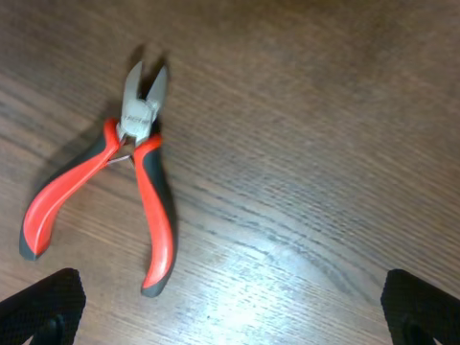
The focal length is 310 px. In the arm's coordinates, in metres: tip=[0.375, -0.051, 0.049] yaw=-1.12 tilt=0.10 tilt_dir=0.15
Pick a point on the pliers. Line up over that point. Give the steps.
Pliers: at (134, 128)
Where the gripper would land: (228, 203)
Gap right in the image ≈ -0.038 m
Gap up in the image ≈ 0.038 m
Image right, in the arm's axes = (cos(yaw), sin(yaw)) = (cos(-1.12), sin(-1.12)) = (0.436, -0.900)
Image up, in the arm's axes = (-sin(yaw), cos(yaw)) = (0.900, 0.436)
Move = gap right × image right + gap up × image up = -0.038 × (0.436, -0.900) + 0.038 × (0.900, 0.436) = (0.018, 0.051) m
Goal = tip + move = (0.375, -0.051) + (0.018, 0.051) = (0.393, 0.000) m
Length of the move = √(0.018² + 0.051²) = 0.054 m
Lined up to begin with (within 0.02 m)? 0.054 ≥ 0.02, so no
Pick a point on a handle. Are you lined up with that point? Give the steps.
Handle: at (75, 173)
Where the gripper would land: (228, 203)
Gap right in the image ≈ -0.065 m
Gap up in the image ≈ 0.019 m
Image right, in the arm's axes = (cos(yaw), sin(yaw)) = (cos(-1.12), sin(-1.12)) = (0.436, -0.900)
Image up, in the arm's axes = (-sin(yaw), cos(yaw)) = (0.900, 0.436)
Move = gap right × image right + gap up × image up = -0.065 × (0.436, -0.900) + 0.019 × (0.900, 0.436) = (-0.011, 0.067) m
Goal = tip + move = (0.375, -0.051) + (-0.011, 0.067) = (0.364, 0.016) m
Length of the move = √((-0.011)² + 0.067²) = 0.068 m
Lined up (within 0.02 m)? 0.068 ≥ 0.02, so no
